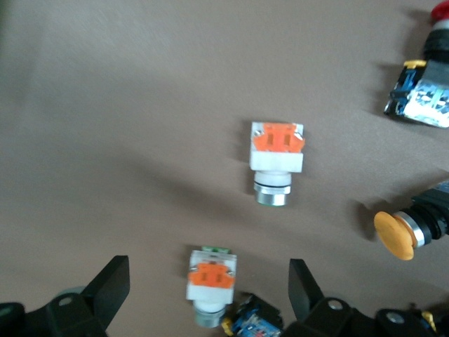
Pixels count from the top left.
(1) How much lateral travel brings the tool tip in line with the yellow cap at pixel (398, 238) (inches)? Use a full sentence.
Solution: Taken left-right from the claw, the yellow cap at pixel (398, 238) is located 5.3 inches right.
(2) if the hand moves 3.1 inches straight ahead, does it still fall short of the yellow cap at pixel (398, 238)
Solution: no
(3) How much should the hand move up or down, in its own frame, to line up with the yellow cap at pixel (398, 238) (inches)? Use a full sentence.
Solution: In the wrist view, the vertical jog that puts the tool tip in line with the yellow cap at pixel (398, 238) is 0.4 inches up.
